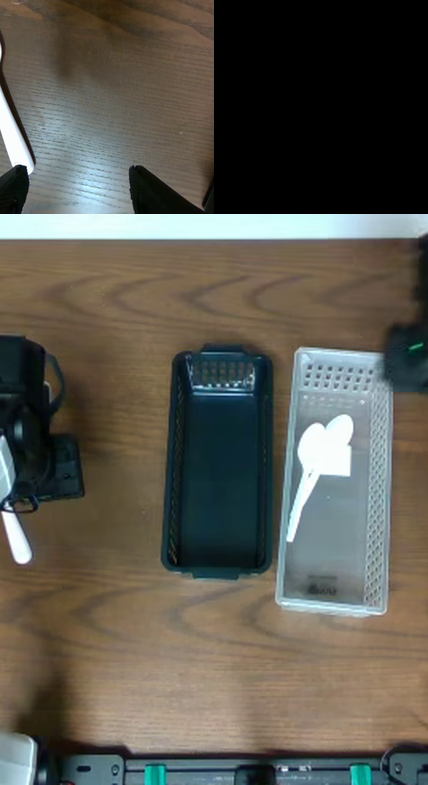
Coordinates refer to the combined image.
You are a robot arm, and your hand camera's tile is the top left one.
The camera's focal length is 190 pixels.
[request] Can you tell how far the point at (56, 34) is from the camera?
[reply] About 16.4 cm from the camera.
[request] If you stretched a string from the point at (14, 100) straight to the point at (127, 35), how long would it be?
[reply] Roughly 12.0 cm.
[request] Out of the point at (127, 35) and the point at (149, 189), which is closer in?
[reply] Should be the point at (149, 189).
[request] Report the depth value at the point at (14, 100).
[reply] The point at (14, 100) sits about 17.3 cm away.
